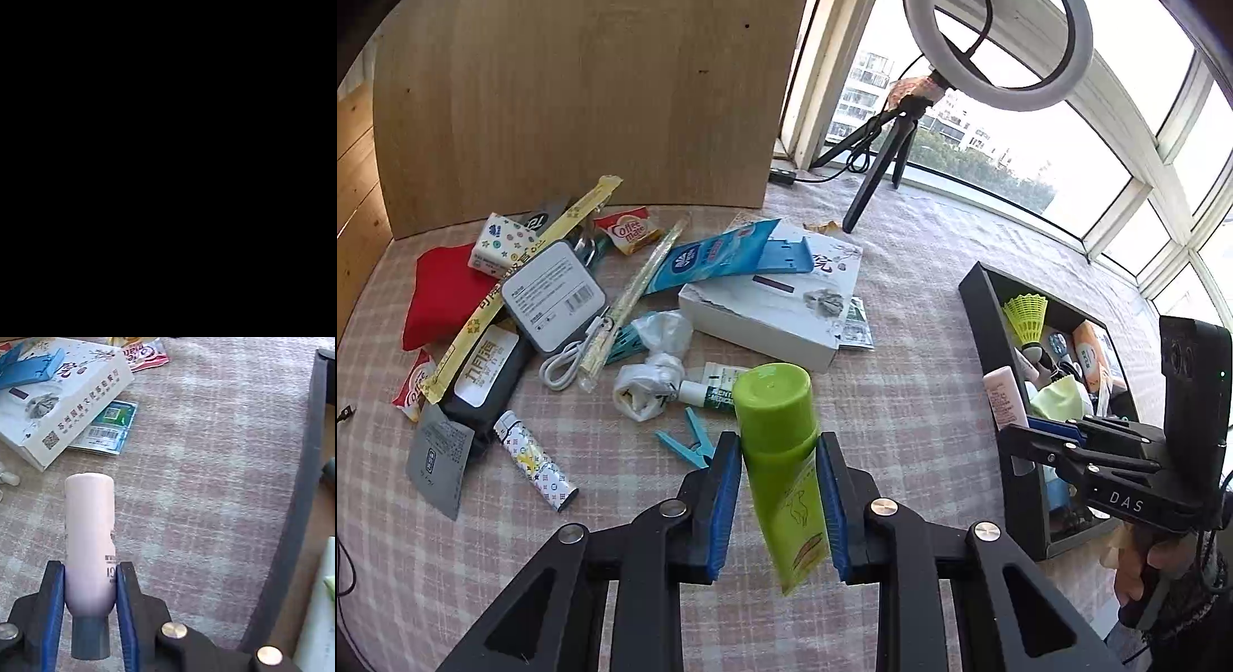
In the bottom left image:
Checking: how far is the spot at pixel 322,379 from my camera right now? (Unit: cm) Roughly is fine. roughly 20 cm
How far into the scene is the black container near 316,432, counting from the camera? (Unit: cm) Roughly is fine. roughly 18 cm
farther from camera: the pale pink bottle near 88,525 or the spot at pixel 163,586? the spot at pixel 163,586
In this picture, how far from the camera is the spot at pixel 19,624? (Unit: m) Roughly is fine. roughly 0.08 m
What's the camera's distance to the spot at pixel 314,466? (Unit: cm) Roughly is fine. roughly 17 cm
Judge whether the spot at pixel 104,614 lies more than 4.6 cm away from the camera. yes
